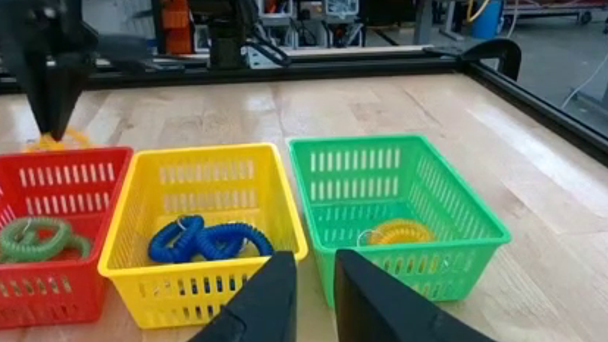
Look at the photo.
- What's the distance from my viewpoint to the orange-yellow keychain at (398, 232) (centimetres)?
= 33.3
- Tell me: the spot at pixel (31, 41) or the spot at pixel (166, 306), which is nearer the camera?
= spot at pixel (166, 306)
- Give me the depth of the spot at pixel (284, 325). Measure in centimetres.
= 6.9
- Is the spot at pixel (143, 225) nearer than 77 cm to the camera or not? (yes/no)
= Yes.
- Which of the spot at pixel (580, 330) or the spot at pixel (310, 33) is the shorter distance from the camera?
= spot at pixel (580, 330)
